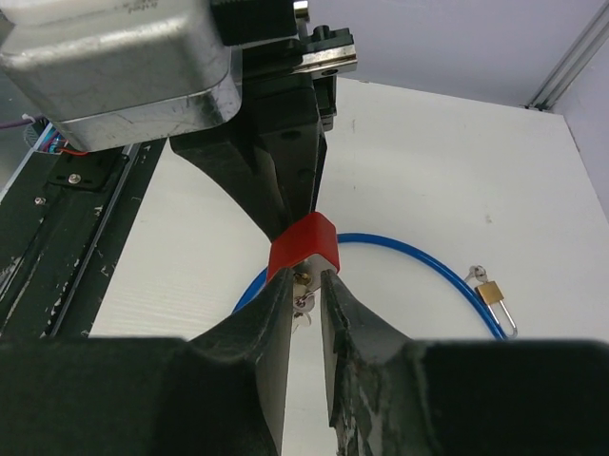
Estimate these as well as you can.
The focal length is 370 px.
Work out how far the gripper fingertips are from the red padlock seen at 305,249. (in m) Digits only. 0.016
